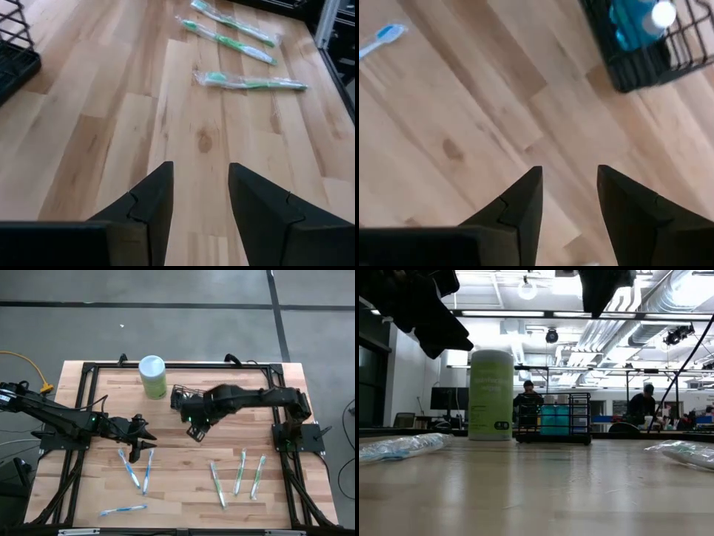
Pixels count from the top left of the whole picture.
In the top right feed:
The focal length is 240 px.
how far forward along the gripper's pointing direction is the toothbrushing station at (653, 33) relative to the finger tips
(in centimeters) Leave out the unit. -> 14.9
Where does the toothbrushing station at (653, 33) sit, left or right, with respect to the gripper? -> right
